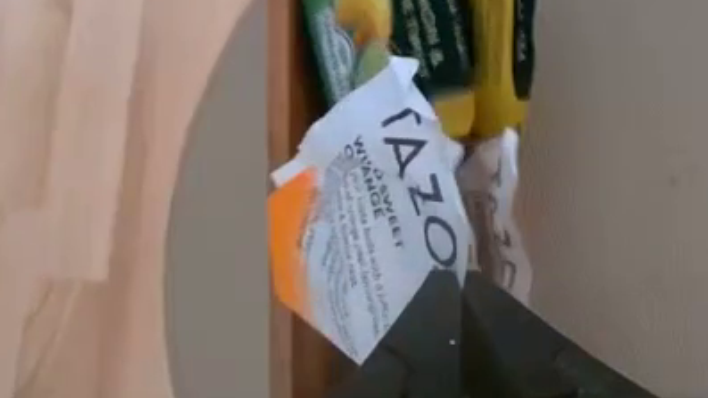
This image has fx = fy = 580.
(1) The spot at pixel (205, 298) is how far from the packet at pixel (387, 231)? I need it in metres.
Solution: Around 0.148 metres
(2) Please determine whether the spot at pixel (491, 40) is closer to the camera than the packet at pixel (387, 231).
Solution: No
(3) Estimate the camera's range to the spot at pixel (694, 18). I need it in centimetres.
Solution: Around 19.4 centimetres
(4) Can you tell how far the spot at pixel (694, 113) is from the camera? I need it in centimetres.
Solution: Around 18.9 centimetres
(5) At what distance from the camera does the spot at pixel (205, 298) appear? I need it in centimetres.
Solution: Around 25.0 centimetres
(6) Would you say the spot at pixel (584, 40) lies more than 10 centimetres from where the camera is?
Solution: Yes
